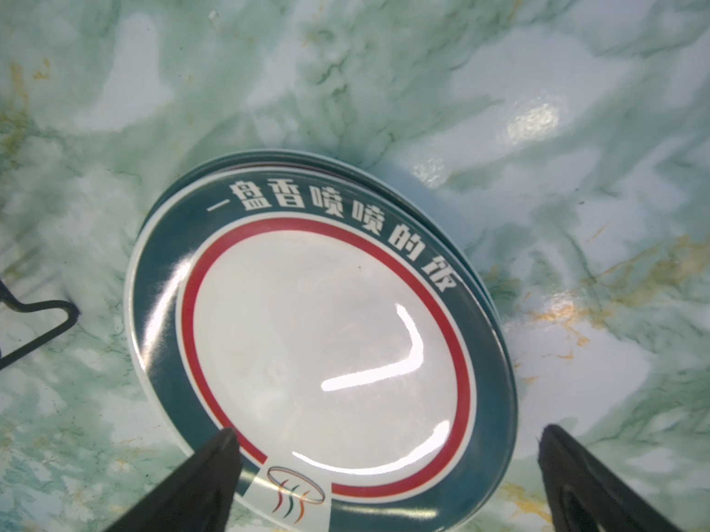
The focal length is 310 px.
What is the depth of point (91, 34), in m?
0.126
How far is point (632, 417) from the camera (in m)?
0.130
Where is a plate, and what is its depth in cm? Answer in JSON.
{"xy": [313, 320], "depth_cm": 14.1}
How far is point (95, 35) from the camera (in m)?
0.126
